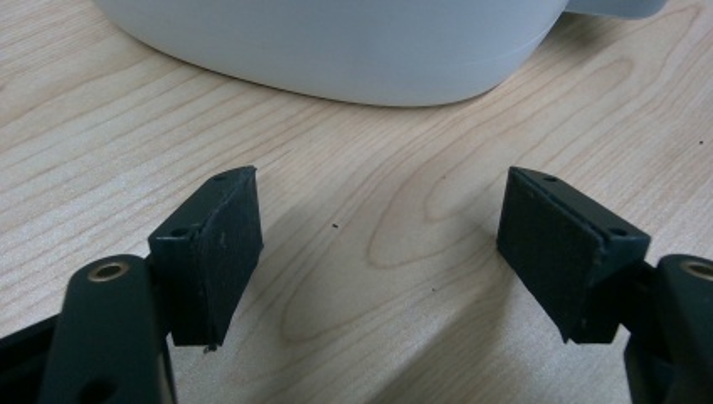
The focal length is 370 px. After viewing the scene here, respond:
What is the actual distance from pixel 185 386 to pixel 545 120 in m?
0.136

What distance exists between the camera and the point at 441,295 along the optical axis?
10.0 cm

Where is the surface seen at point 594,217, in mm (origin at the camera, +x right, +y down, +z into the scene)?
(41, 3, 63)

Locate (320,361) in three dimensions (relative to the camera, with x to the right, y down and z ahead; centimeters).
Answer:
(-0.9, 4.0, 9.3)

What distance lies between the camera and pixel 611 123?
0.126 m

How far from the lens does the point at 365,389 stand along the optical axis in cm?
9.0

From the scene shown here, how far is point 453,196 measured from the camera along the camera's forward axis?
0.372 ft

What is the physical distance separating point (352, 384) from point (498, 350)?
3.9 cm

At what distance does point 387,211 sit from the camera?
11.1 cm

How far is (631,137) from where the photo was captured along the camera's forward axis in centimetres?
12.3

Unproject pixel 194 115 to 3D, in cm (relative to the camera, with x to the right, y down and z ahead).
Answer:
(-5.6, -3.0, 12.5)

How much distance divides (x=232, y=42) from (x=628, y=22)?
0.507 feet

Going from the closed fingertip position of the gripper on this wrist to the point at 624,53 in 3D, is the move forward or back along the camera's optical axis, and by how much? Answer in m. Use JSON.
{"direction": "forward", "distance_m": 0.029}

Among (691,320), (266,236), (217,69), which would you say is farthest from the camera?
(217,69)

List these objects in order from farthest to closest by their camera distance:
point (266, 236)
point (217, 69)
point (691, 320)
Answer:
point (217, 69) > point (266, 236) > point (691, 320)

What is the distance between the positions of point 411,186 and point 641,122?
86 millimetres

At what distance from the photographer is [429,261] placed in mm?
104

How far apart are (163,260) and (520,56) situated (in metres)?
0.115

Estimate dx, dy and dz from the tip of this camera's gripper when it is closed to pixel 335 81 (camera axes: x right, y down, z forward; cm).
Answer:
(-1.7, -4.0, 0.4)

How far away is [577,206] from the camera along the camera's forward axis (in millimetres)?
67

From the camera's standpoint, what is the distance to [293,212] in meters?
0.110

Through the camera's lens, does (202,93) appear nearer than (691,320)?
No

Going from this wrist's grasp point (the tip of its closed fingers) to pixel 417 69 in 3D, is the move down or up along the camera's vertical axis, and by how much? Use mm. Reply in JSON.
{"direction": "up", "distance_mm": 41}

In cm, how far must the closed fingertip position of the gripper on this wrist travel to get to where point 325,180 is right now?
2.2

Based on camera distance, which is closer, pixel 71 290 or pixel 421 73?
pixel 71 290

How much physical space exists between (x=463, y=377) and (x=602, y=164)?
83mm

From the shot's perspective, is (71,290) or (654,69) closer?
(71,290)
